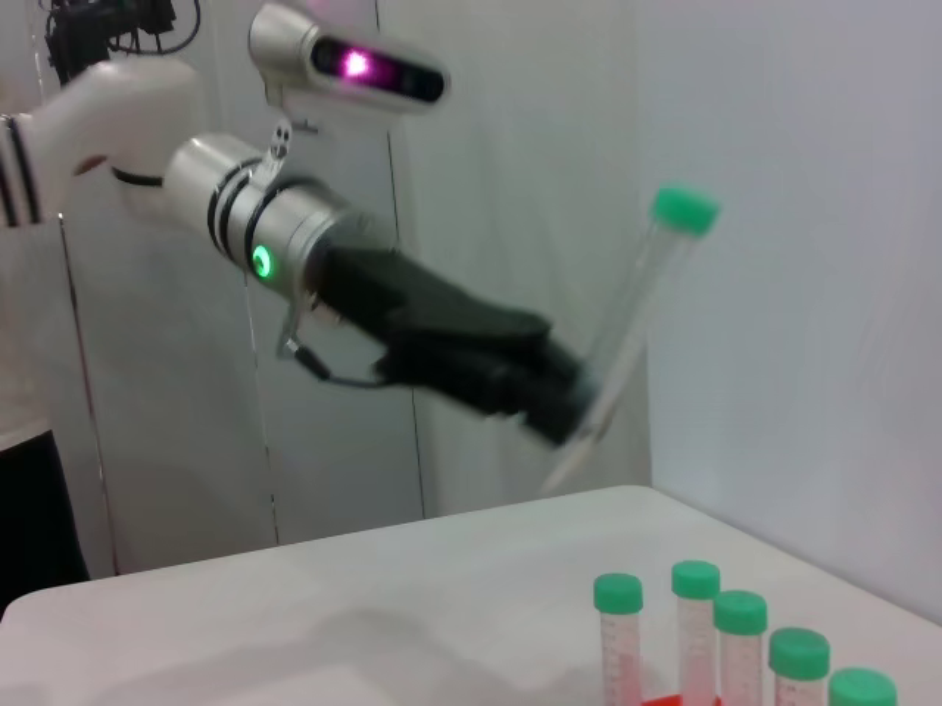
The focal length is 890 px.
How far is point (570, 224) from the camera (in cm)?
141.3
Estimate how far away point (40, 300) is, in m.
2.08
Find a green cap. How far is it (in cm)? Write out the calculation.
Pixel: (620, 596)
Edges: (595, 594), (642, 594)
Apparent size = 642 - 595 = 47 px
Real size ≈ 2.1 cm
Distance from the camera = focal length × real size / apparent size = 890 × 2.1 / 47 = 39.8 cm
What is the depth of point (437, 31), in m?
1.87
